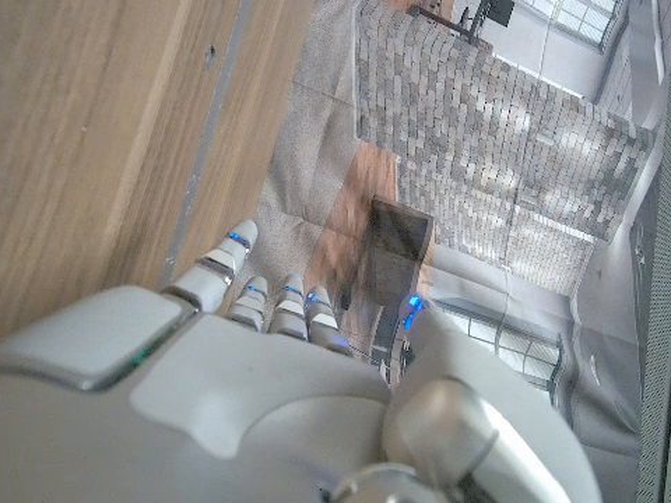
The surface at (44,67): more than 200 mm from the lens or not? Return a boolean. false
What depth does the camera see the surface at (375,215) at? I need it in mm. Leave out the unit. 568
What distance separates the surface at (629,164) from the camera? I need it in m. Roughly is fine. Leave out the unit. 0.67
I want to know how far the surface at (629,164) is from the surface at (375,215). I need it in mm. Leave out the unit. 609
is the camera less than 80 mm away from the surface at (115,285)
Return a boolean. false
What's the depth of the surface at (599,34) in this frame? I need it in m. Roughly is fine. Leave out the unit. 0.71
